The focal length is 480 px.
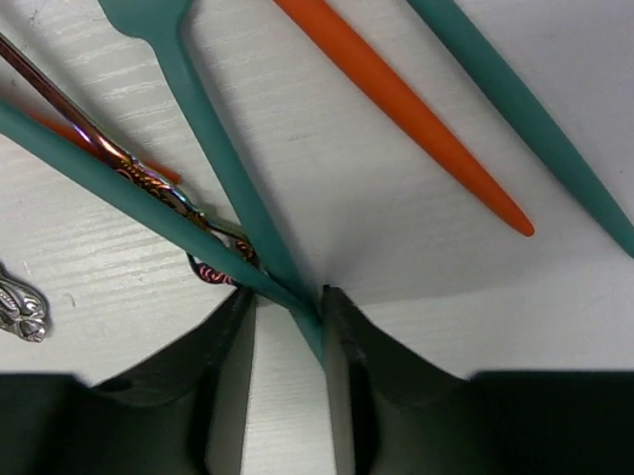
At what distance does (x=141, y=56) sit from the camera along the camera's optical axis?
0.374 ft

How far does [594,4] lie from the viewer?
0.113 meters

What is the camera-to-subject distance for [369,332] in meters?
0.103

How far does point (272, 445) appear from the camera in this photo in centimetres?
17.8

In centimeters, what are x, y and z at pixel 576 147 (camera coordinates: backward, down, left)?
(-12.8, -2.4, -6.8)

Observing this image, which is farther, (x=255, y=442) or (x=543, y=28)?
(x=255, y=442)

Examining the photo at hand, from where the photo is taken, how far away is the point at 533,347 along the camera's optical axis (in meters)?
0.159

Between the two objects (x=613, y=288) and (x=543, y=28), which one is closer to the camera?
(x=543, y=28)

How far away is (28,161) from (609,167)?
0.157m

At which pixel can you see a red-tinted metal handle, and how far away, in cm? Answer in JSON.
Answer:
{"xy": [35, 81], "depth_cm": 11.3}

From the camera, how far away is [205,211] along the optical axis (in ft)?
0.438

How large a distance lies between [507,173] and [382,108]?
0.039 meters

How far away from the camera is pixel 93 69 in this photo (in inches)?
4.53

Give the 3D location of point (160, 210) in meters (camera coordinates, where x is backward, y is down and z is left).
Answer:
(-0.128, -0.007, 0.043)

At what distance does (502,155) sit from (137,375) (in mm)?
104

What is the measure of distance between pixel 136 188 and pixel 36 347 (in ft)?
0.243

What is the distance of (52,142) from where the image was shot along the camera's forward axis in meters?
0.117

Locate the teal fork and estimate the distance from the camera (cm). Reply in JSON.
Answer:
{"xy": [188, 87], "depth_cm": 11.5}

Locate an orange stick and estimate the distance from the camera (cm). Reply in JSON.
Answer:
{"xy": [377, 75], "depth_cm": 11.5}

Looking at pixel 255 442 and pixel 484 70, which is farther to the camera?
pixel 255 442

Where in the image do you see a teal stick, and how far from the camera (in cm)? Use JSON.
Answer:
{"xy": [510, 99], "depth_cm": 12.0}

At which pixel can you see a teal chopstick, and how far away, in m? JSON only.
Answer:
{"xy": [87, 167], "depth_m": 0.120}
